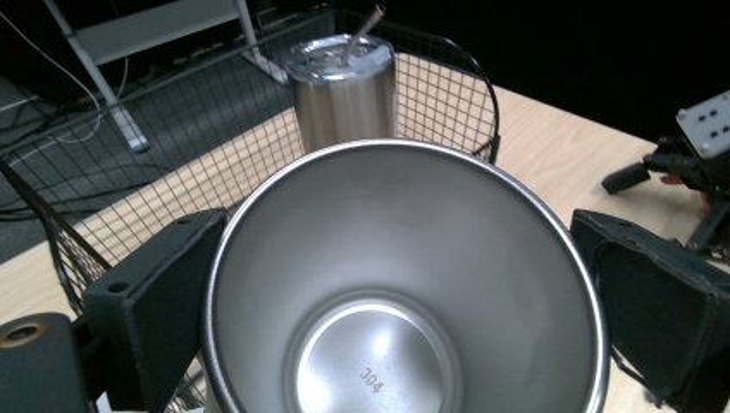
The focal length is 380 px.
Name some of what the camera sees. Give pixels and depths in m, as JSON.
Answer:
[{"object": "cup", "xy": [405, 343], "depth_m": 0.111}, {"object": "basket", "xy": [214, 162], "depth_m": 0.495}]

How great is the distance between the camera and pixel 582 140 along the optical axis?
0.48 meters

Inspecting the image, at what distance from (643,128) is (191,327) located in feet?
3.10

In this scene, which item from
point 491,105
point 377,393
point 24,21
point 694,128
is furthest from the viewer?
point 24,21

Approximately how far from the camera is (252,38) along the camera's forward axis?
189.9cm

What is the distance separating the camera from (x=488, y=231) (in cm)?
9.8

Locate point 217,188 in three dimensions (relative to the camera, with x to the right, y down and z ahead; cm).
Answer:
(-18.3, -2.3, 46.3)

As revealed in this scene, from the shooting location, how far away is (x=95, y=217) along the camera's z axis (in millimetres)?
443

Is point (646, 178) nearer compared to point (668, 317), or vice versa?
point (668, 317)

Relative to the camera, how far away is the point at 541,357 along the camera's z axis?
0.279 feet

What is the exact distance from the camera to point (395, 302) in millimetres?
117

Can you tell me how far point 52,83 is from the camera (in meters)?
1.61

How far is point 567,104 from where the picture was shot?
871 millimetres

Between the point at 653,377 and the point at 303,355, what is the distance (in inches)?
3.18

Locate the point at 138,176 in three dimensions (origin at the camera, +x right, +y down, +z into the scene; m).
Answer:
(-0.880, -0.118, 1.443)

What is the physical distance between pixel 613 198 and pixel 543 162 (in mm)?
86

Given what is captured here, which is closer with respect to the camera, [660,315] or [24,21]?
[660,315]

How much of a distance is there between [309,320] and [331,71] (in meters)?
0.21
